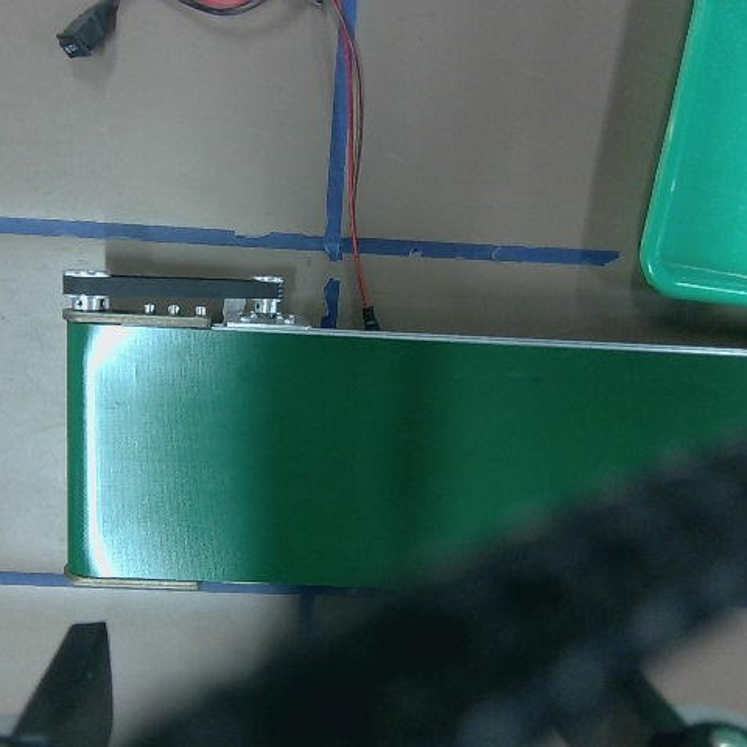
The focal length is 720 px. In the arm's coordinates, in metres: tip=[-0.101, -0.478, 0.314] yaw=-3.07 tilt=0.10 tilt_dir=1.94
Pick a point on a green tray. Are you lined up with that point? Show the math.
Green tray: at (701, 252)
Going straight down, the gripper lands at: (276, 390)
Gap right in the image: about 0.280 m
Gap up in the image: about 0.071 m
Image right, in the arm's axes = (cos(yaw), sin(yaw)) = (cos(-3.07), sin(-3.07)) = (-0.997, -0.072)
Image up, in the arm's axes = (-sin(yaw), cos(yaw)) = (0.072, -0.997)
Move = gap right * image right + gap up * image up = 0.280 * (-0.997, -0.072) + 0.071 * (0.072, -0.997) = (-0.274, -0.091) m
New position = tip + move = (-0.101, -0.478) + (-0.274, -0.091) = (-0.375, -0.569) m
Distance to move = sqrt((-0.274)^2 + (-0.091)^2) = 0.289 m
Lined up (within 0.02 m)? 0.289 >= 0.02, so no
